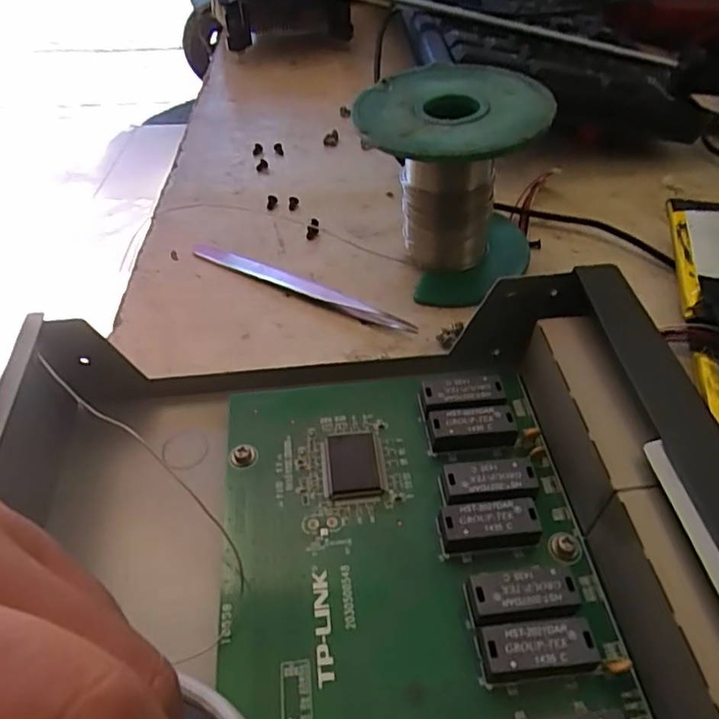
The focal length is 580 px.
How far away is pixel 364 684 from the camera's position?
0.133 m

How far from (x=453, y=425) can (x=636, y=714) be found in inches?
3.16

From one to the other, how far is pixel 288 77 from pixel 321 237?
176mm

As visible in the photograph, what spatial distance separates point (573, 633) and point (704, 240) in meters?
0.169

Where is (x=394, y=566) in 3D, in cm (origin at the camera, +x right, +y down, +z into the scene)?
(0.9, 5.4, 15.1)

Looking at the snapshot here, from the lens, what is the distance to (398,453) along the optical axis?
17.5cm

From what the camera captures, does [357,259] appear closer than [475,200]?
No

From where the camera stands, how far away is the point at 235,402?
0.193 m

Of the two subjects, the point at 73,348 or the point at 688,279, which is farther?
the point at 688,279

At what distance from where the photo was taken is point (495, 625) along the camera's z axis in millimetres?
133

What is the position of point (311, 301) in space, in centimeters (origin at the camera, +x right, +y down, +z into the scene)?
(-1.9, -2.3, 22.8)

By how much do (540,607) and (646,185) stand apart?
0.749 ft

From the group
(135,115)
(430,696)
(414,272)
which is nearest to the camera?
(430,696)

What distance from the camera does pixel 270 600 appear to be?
0.478 feet

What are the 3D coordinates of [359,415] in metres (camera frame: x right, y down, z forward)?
(0.000, 0.018, 0.184)

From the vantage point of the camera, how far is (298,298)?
0.755 feet

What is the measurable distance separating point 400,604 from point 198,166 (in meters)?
0.244

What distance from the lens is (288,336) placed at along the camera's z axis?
218 mm

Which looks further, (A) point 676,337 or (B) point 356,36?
(B) point 356,36

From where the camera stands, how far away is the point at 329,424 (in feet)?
0.595

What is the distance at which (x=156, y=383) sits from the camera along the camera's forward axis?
19.3 cm

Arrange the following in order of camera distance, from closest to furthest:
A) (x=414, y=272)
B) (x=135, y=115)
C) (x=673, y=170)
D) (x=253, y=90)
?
(x=414, y=272)
(x=673, y=170)
(x=253, y=90)
(x=135, y=115)

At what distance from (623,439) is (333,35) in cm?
35.4
